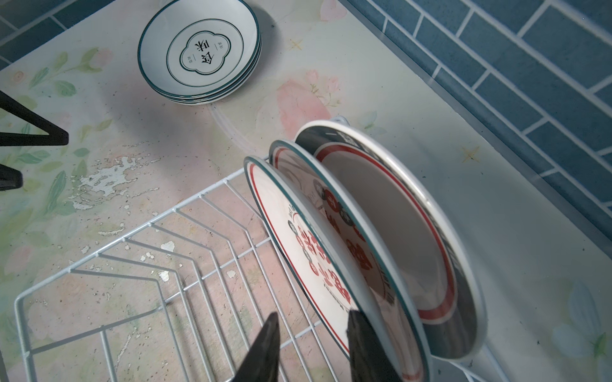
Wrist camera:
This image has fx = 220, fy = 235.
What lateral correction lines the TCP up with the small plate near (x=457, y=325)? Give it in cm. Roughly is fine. About 8 centimeters right, I think.
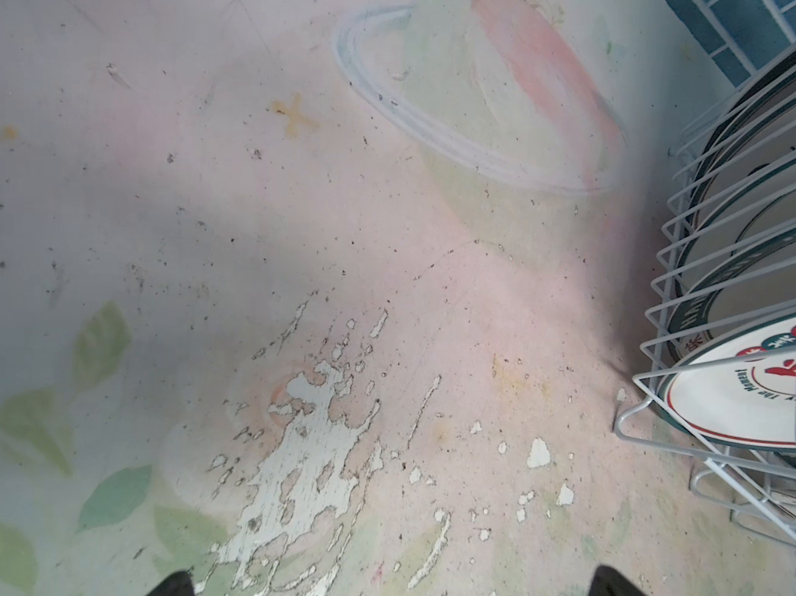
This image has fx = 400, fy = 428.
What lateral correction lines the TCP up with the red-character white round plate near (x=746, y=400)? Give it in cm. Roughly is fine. About 23 centimeters right, I think.
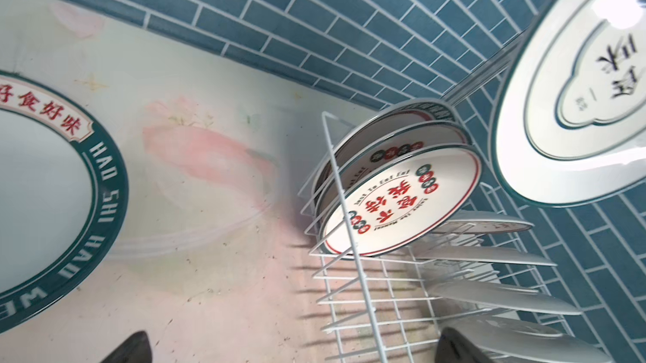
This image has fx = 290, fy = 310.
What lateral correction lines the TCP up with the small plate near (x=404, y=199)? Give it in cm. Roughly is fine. About 14 centimeters right, I think.
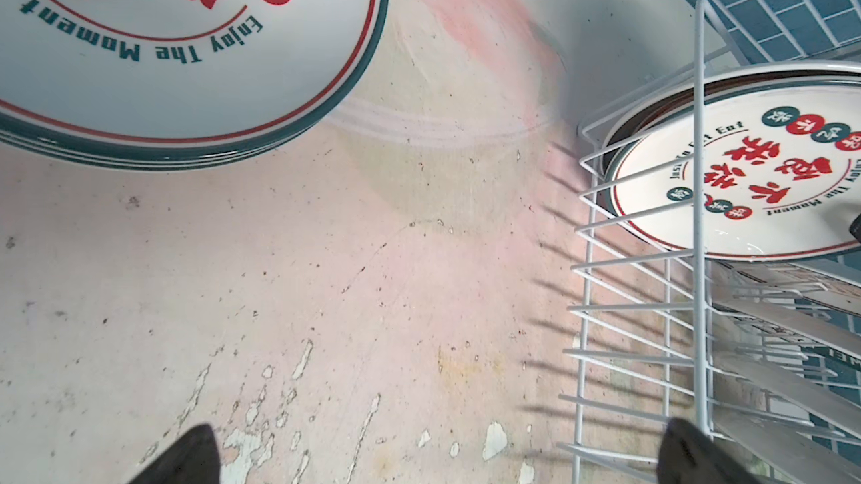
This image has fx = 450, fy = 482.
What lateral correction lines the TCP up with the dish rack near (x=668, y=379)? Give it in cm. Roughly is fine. About 22 centimeters right, I think.
